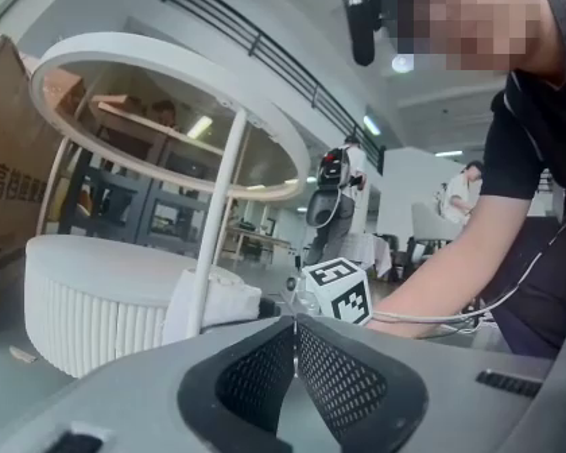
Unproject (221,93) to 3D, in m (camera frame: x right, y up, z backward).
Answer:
(-0.061, 0.130, -0.174)

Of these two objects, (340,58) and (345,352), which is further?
(340,58)

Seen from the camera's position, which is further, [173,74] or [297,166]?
[297,166]

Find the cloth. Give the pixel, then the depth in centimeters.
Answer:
(227, 295), 19.9 centimeters

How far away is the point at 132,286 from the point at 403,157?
20.914ft

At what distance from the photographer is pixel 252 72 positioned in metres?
2.56

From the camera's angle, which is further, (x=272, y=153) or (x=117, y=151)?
(x=117, y=151)

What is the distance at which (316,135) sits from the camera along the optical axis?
3559 millimetres

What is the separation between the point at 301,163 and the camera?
0.32 meters

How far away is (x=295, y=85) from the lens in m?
3.38

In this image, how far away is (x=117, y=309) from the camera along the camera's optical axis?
19.4 centimetres

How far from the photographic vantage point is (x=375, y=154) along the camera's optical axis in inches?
217.14

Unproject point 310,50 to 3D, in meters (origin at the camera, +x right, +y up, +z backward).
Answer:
(0.583, 3.804, -3.515)

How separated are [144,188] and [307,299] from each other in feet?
3.69

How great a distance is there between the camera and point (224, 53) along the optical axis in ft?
7.35

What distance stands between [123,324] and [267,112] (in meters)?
0.30

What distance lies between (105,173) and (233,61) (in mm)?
2577

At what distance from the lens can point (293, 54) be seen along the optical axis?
3258 millimetres

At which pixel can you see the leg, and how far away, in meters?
[217,223], 0.187 meters
